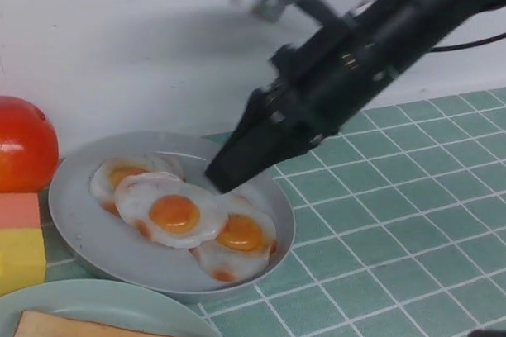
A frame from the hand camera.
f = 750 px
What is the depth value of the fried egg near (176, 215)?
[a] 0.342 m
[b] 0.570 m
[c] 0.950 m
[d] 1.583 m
b
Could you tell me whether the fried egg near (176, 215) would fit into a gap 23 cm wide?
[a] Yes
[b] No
a
